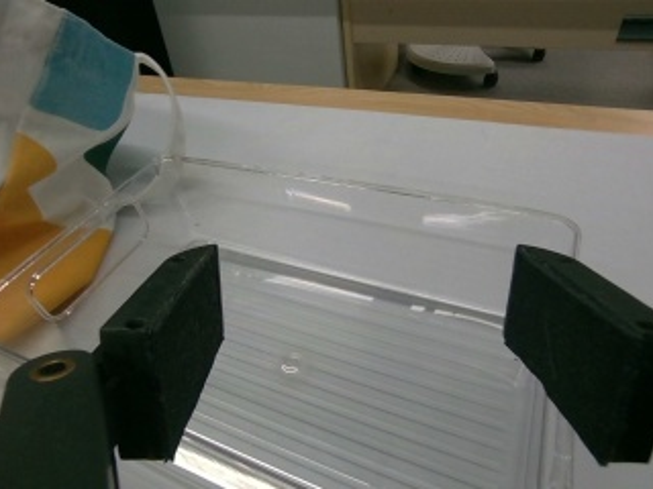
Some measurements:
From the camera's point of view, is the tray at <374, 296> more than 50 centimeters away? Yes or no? no
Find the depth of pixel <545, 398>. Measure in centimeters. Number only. 22.3
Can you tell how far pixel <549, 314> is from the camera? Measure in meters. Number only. 0.086
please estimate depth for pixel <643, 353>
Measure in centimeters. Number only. 6.5
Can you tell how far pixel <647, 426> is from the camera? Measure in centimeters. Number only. 6.9
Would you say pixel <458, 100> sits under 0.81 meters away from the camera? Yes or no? yes
